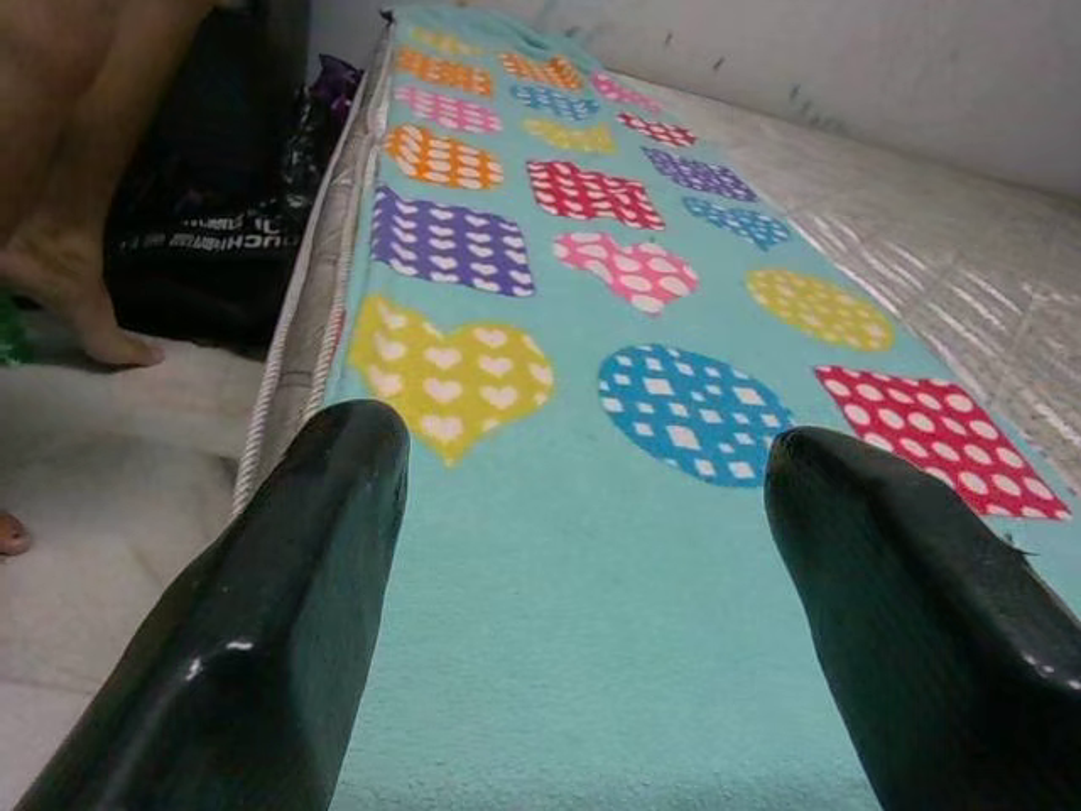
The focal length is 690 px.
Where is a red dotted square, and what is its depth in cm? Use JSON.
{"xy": [571, 193], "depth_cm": 66.6}
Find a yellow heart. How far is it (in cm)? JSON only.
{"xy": [478, 379], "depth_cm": 37.6}
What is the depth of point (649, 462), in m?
0.36
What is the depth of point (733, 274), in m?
0.61
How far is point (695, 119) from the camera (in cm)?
114.8
